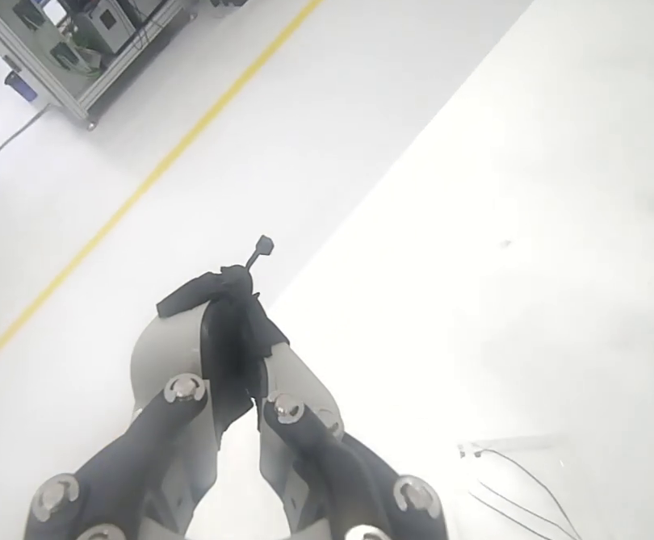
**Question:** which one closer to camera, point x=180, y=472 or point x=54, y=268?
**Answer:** point x=180, y=472

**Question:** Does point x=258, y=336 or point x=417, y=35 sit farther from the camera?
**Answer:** point x=417, y=35

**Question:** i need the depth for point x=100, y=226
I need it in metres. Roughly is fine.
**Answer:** 1.9 metres

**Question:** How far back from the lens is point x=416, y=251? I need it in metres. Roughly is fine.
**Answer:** 0.5 metres

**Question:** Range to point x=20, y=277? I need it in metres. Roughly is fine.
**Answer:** 1.9 metres

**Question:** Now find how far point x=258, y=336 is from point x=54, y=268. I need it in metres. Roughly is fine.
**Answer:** 2.3 metres

